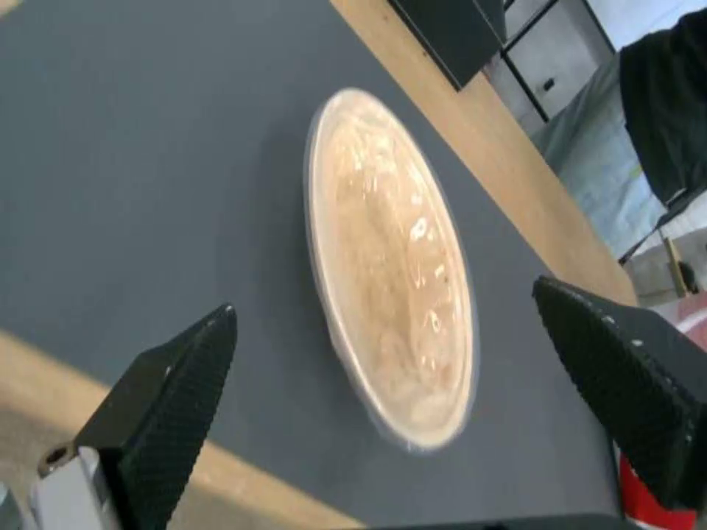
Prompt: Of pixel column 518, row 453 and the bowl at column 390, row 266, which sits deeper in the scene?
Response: pixel column 518, row 453

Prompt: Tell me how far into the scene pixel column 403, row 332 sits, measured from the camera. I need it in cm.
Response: 29.6

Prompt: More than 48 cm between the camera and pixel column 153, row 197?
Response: Nope.

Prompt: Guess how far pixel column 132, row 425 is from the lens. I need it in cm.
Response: 7.2

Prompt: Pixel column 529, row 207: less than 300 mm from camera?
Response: Nope.

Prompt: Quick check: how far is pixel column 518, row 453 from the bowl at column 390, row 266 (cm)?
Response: 21.4

